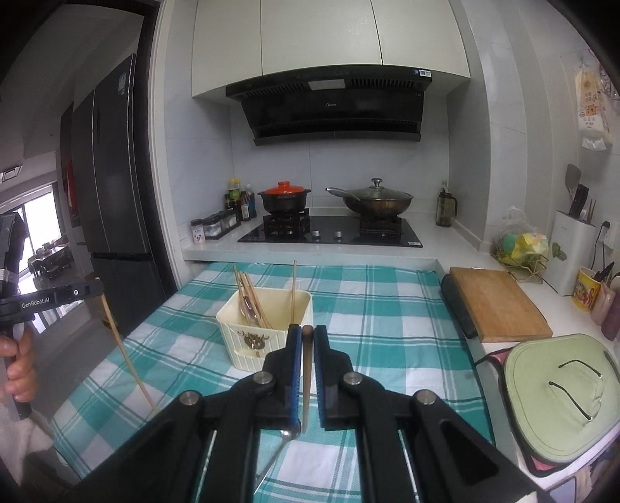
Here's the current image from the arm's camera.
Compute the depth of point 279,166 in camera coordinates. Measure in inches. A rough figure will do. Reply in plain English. 50 inches from the camera.
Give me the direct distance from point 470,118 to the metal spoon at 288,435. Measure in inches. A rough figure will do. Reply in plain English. Just about 47 inches.
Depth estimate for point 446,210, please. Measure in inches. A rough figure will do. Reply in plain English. Point 446,210 sits about 40 inches away.
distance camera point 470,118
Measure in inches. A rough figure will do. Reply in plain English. I'd estimate 26 inches.
